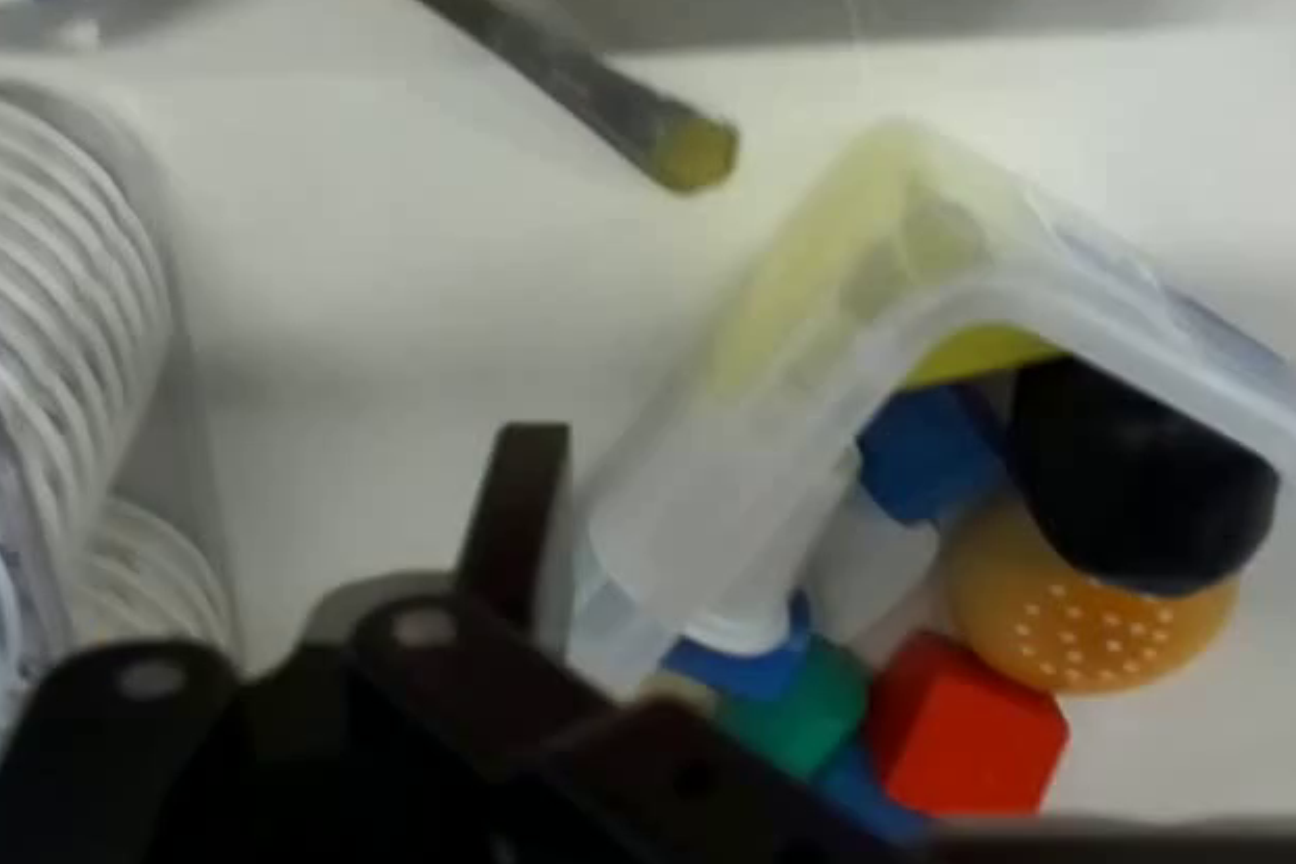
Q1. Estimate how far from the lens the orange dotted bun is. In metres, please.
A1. 0.361 m.

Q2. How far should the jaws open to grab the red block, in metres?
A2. 0.048 m.

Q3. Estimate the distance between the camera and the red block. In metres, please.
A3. 0.377 m.

